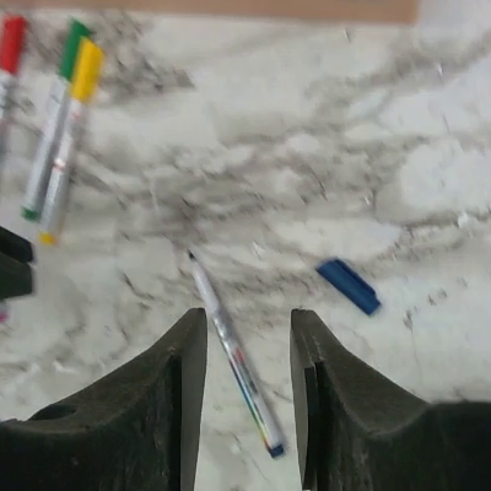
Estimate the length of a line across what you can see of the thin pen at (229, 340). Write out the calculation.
Real size ≈ 13.4 cm
Edges: (190, 251), (281, 455)
Size in the image = √((281 − 190)² + (455 − 251)²) = 223 px
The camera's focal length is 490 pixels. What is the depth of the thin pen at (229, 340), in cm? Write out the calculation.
Distance from the camera = focal length × real size / size in the image = 490 × 13.4 / 223 = 29.4 cm
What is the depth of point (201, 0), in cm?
29.8
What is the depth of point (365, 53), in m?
0.293
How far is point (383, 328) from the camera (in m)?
0.281
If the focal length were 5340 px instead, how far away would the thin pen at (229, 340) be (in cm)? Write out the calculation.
Distance from the camera = focal length × real size / size in the image = 5340 × 13.4 / 223 = 320.9 cm
